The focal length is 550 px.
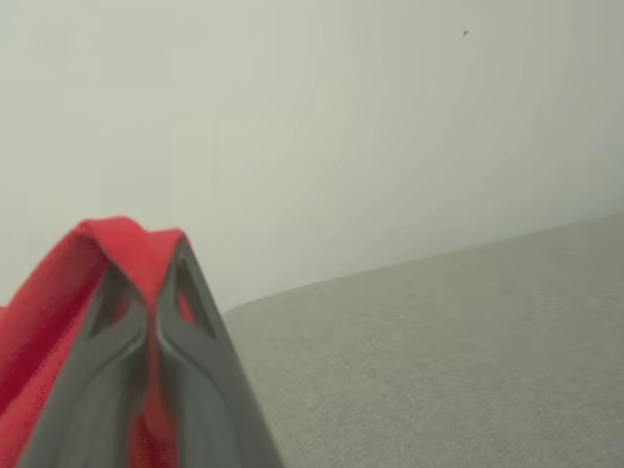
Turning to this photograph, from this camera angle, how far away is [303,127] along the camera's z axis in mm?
667

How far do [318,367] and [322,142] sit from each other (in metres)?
0.324

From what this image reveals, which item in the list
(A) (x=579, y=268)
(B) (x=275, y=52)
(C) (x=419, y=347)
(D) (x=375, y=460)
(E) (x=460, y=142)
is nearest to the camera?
(D) (x=375, y=460)

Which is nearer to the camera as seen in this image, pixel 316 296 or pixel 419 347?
pixel 419 347

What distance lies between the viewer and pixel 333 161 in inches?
27.23

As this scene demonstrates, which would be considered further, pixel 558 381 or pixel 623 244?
pixel 623 244

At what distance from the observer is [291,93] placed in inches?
25.52

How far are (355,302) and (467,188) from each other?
0.299 meters

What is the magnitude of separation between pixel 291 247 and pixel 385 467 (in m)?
0.401

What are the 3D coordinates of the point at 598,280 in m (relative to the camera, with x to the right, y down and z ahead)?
(0.230, 0.039, 0.514)

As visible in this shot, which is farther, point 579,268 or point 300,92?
point 300,92

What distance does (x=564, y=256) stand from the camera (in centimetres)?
56.5

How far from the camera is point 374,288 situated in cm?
54.3

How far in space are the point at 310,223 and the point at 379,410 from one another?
14.02 inches

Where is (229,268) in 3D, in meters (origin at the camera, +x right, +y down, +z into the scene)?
(-0.107, 0.044, 0.704)

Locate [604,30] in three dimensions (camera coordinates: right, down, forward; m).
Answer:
(0.328, -0.234, 0.717)

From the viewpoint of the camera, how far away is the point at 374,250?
747 millimetres

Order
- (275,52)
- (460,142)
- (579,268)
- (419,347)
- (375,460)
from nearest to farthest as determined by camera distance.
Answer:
(375,460) → (419,347) → (579,268) → (275,52) → (460,142)

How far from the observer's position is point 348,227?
727 mm

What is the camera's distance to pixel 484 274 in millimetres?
541

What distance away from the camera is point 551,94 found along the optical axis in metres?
0.729

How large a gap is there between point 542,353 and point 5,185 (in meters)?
0.564

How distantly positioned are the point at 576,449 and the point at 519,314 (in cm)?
14.5
